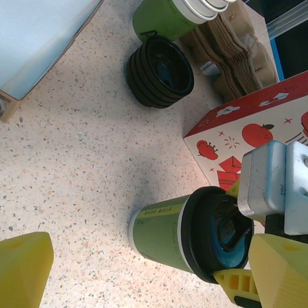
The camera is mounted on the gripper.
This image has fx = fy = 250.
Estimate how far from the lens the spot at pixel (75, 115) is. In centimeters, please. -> Approximately 28.8 cm.
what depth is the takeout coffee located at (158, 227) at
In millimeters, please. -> Approximately 241 mm.
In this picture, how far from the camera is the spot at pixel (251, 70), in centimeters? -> Approximately 41.5 cm.
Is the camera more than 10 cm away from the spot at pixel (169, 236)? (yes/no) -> Yes.
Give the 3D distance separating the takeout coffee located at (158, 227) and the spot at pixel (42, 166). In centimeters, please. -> Approximately 13.2 cm.
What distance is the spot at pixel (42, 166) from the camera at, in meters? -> Approximately 0.250 m.
